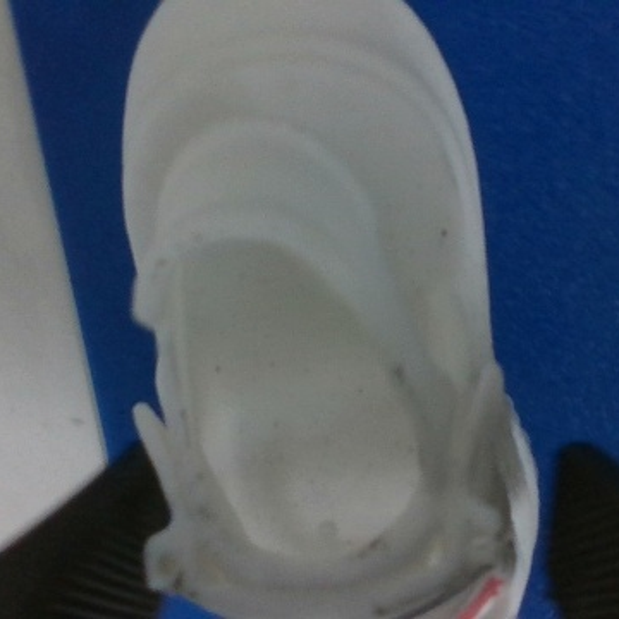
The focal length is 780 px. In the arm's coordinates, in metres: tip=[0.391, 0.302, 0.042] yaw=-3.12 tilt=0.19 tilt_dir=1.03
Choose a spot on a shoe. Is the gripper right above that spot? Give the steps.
Shoe: at (298, 346)
Where the gripper would land: (361, 451)
Error right in the picture ≈ -0.012 m
Error up in the picture ≈ 0.017 m
Picture right, in the arm's axes = (cos(yaw), sin(yaw)) = (cos(-3.12), sin(-3.12)) = (-1.000, -0.022)
Picture up, in the arm's axes = (-sin(yaw), cos(yaw)) = (0.022, -1.000)
Move = error right · picture right + error up · picture up = -0.012 · (-1.000, -0.022) + 0.017 · (0.022, -1.000) = (0.012, -0.017) m
Goal = tip + move = (0.391, 0.302) + (0.012, -0.017) = (0.403, 0.285) m
Length of the move = √(0.012² + (-0.017)²) = 0.021 m
Lined up (within 0.02 m)? 0.021 ≥ 0.02, so no
